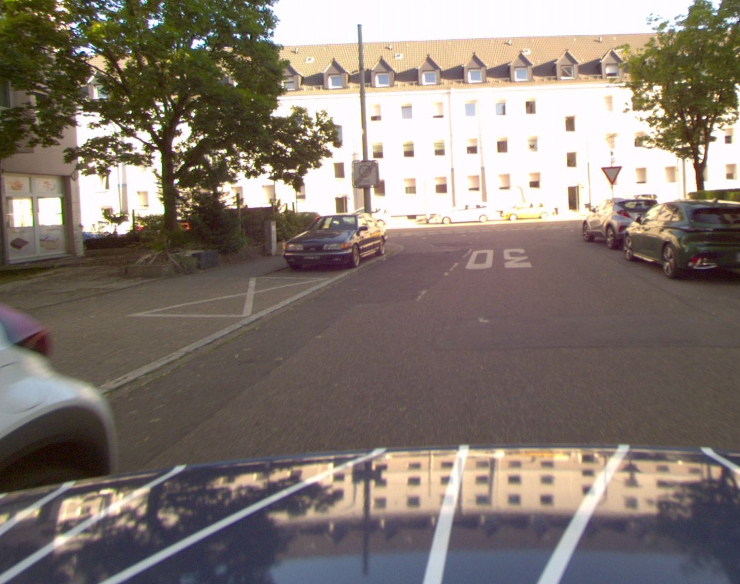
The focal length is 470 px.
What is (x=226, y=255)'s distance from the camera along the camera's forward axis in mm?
14083

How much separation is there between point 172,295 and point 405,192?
29.5 meters

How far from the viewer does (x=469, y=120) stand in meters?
36.5

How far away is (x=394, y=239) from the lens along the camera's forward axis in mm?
22446

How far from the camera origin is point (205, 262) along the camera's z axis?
13.3 metres

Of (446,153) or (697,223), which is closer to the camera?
(697,223)

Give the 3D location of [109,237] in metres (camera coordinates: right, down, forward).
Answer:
(-9.55, -2.25, 20.15)

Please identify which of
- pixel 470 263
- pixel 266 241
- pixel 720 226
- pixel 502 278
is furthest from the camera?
pixel 266 241

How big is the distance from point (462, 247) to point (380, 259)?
3253 millimetres

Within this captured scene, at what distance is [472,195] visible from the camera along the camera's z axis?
122ft

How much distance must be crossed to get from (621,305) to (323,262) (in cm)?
718

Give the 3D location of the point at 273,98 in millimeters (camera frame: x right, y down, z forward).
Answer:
(-2977, -6141, 15099)

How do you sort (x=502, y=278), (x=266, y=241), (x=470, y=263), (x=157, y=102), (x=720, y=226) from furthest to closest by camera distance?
(x=266, y=241), (x=157, y=102), (x=470, y=263), (x=502, y=278), (x=720, y=226)

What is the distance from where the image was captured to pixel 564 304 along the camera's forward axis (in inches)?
276

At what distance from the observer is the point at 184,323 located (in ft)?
26.9

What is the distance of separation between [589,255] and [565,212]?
86.3ft

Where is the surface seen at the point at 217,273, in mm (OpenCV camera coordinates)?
(-3765, -569, 13352)

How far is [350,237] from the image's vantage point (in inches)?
495

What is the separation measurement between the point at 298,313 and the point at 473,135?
105 feet

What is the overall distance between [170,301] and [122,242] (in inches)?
459

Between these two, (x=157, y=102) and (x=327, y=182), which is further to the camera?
(x=327, y=182)

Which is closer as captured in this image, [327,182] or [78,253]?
[78,253]

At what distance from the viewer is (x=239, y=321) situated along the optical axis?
8.06 meters
